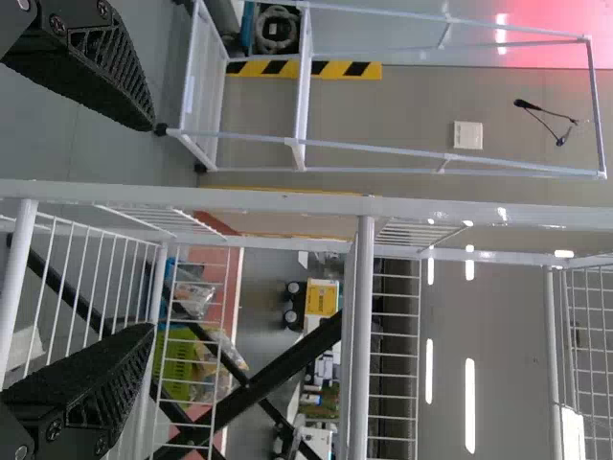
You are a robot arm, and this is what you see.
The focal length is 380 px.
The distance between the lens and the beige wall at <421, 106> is 1.65 m.
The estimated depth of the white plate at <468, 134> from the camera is 1.59 m.
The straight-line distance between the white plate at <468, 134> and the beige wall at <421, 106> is 0.23 m.
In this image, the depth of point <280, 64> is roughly 1.76 m.
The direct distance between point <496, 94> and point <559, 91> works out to 0.26 m.
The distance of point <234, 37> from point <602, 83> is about 1.66 m.
